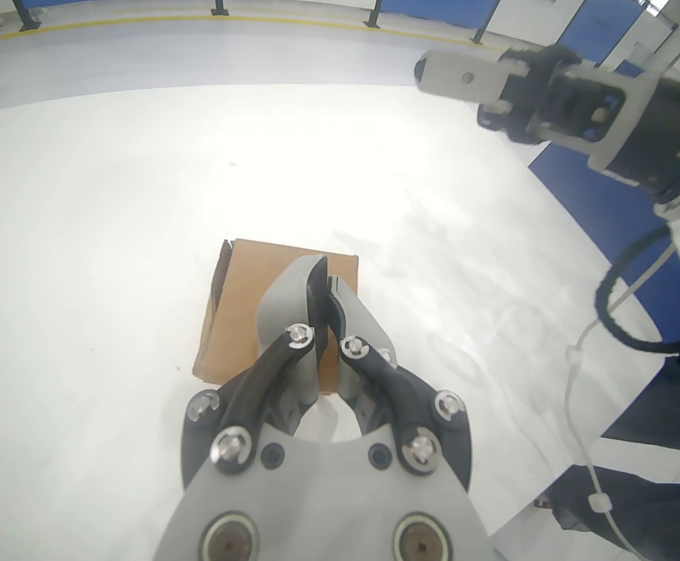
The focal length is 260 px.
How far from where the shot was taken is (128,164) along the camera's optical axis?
0.899 feet

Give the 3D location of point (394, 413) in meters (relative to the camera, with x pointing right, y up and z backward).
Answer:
(0.018, -0.037, -0.071)

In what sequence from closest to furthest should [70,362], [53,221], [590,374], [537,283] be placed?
[70,362] → [53,221] → [590,374] → [537,283]

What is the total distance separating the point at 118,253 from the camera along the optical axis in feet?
0.734

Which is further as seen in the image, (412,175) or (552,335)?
(412,175)

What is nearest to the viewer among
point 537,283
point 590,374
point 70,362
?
point 70,362

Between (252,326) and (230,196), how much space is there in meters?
0.196

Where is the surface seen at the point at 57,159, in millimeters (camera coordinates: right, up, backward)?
(-309, 137, -261)

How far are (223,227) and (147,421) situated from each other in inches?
6.97

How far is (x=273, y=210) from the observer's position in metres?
0.280

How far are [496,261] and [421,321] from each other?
0.473ft

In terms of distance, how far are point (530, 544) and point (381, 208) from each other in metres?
1.134

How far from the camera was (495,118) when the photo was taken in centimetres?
13.4

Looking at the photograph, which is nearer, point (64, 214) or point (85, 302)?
point (85, 302)

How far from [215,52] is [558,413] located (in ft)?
8.499

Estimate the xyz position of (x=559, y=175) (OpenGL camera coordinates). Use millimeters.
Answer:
(403, 185, -423)

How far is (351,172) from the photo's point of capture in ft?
1.096

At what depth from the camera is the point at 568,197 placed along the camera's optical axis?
40.9 centimetres

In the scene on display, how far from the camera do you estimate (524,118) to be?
12.5cm

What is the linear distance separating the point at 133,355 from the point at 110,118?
12.55 inches

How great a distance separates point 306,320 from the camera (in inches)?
4.20

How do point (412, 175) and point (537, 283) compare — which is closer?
point (537, 283)

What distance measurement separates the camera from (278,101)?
383 millimetres
